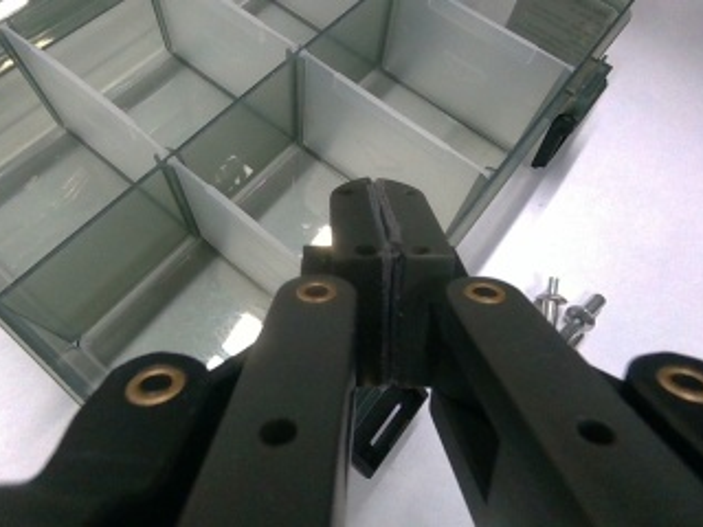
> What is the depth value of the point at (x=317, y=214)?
15.8 cm
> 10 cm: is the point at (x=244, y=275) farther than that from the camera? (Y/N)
Y
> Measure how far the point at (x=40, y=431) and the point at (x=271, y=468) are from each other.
11.3 cm
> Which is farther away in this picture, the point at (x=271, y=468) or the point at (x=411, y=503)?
the point at (x=411, y=503)
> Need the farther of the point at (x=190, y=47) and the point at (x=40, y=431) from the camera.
the point at (x=190, y=47)
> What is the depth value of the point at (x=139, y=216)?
11.9 cm
